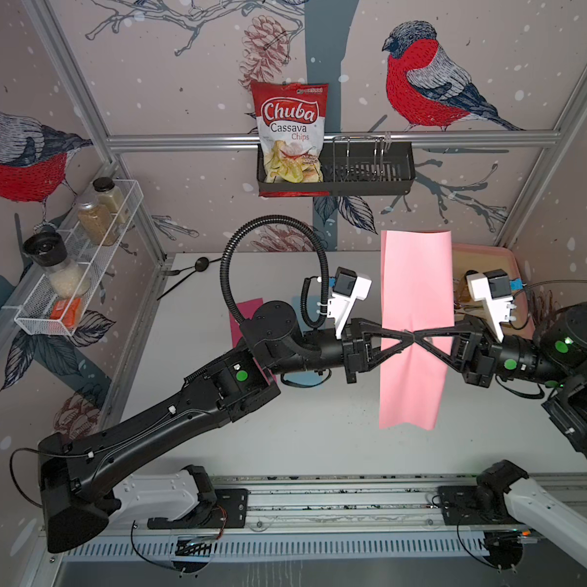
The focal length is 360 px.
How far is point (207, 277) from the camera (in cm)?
118.0
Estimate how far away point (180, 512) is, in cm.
61.2
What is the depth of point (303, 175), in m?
0.89
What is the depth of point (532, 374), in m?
0.47
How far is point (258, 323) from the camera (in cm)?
44.3
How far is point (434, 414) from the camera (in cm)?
52.7
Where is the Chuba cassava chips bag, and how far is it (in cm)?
(290, 119), 83.2 cm
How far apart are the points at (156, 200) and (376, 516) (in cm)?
104.1
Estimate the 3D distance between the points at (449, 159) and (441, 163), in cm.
2.4
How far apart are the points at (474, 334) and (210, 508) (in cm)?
55.5
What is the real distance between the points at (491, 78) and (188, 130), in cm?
77.2
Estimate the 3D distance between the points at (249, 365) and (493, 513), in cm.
56.0
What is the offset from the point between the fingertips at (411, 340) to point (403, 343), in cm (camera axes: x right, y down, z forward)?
-1.2, 0.3, -0.1
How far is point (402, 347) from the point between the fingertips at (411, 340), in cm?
1.6
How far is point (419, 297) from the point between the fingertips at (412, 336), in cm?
6.4
